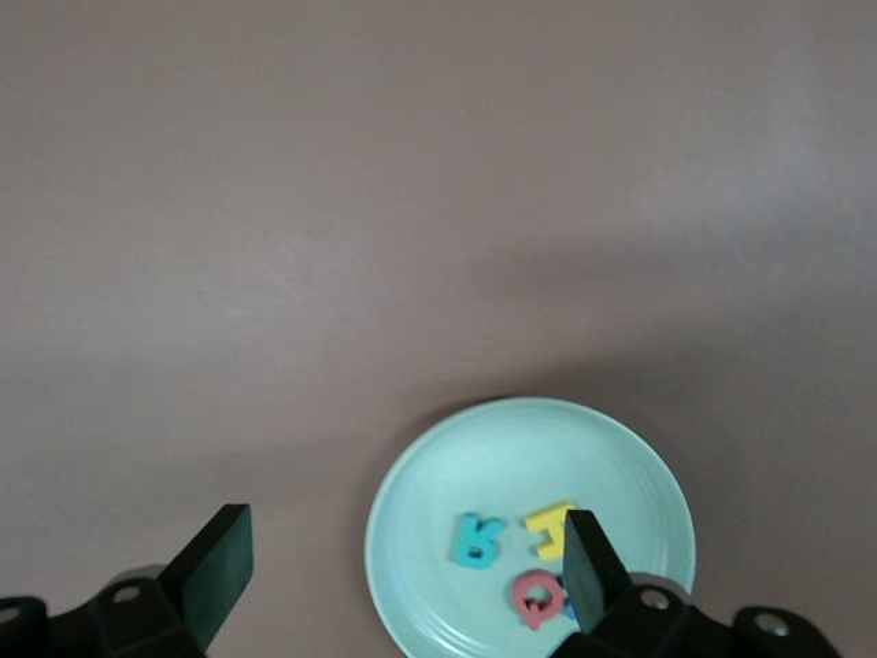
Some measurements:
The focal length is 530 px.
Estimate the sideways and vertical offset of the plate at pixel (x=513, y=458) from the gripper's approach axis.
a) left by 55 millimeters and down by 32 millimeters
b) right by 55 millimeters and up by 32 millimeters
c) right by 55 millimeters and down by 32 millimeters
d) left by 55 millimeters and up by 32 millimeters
c
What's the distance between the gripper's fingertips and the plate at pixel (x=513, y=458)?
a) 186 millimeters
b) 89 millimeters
a
